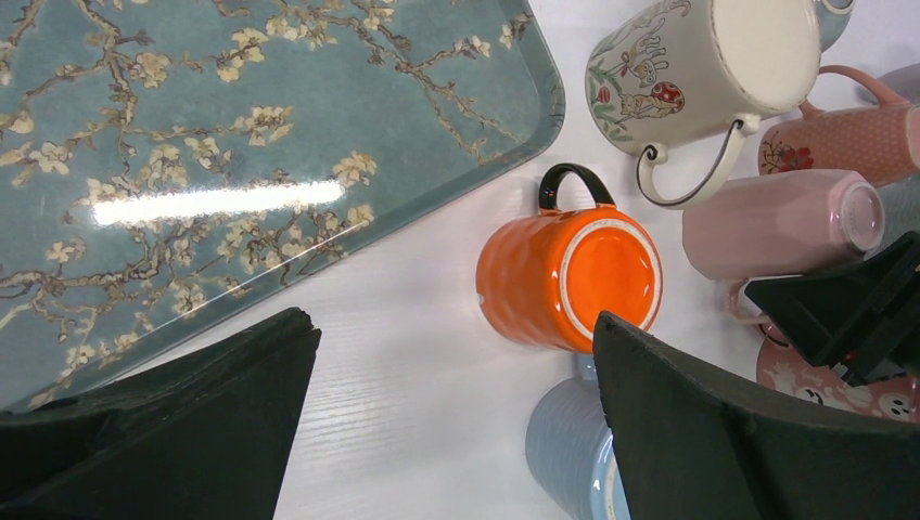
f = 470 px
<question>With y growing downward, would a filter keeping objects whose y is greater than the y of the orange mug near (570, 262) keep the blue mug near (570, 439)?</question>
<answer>Yes</answer>
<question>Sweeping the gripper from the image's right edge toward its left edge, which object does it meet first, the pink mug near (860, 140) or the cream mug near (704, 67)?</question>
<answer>The pink mug</answer>
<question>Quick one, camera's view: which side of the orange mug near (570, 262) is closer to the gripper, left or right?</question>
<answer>Left</answer>
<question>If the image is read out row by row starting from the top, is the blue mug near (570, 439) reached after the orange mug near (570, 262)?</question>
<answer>Yes</answer>
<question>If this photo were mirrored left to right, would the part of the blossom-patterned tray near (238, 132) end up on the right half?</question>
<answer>Yes</answer>
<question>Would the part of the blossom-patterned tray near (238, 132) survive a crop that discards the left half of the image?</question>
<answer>No</answer>
